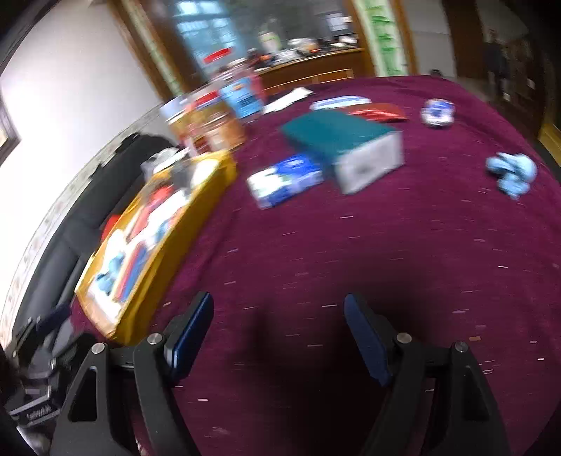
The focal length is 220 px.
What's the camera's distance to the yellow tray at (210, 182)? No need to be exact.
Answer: 289 mm
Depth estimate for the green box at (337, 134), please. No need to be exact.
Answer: 213 mm
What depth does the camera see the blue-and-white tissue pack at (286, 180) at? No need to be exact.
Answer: 243 mm
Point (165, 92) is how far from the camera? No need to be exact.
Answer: 1283 mm
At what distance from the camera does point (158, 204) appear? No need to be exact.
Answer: 334 mm
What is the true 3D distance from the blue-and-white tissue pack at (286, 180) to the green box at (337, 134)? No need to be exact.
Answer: 79 mm
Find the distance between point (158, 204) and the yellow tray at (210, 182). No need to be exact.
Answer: 125 mm
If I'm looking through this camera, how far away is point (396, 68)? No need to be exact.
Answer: 855 mm
